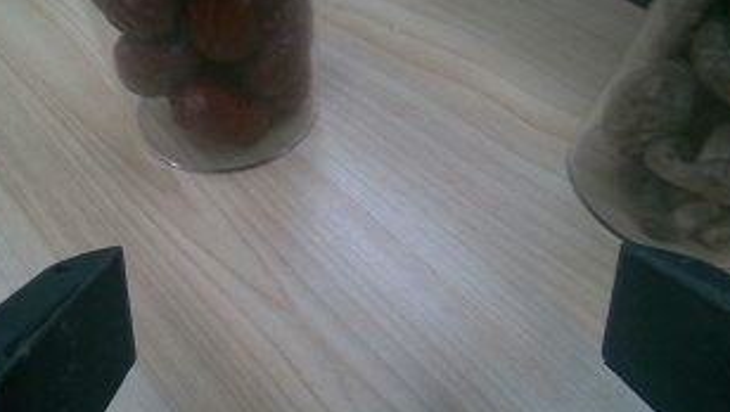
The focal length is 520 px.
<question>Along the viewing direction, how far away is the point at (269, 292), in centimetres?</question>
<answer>About 13.4 cm.</answer>
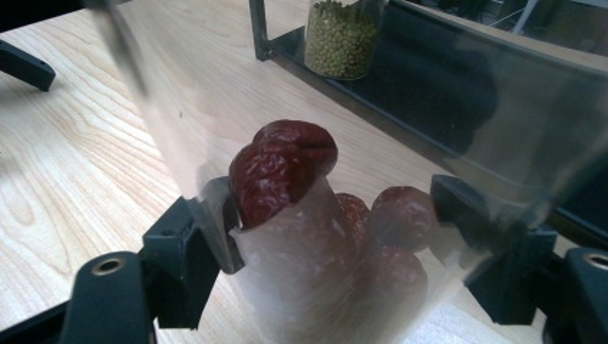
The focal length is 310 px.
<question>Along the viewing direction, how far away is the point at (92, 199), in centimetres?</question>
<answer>About 16.6 cm.</answer>
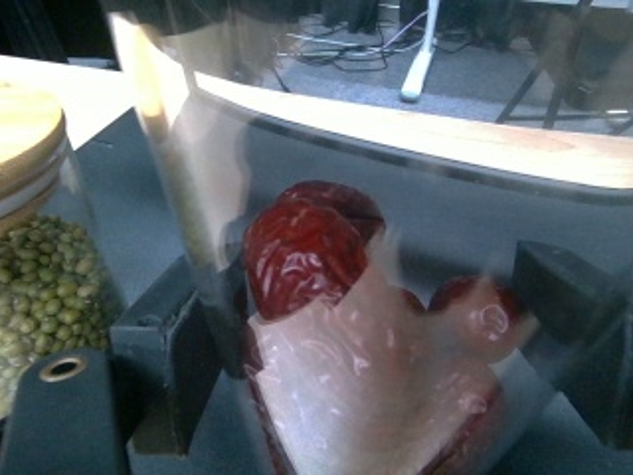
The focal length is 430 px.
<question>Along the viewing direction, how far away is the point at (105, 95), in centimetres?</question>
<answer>About 40.3 cm.</answer>
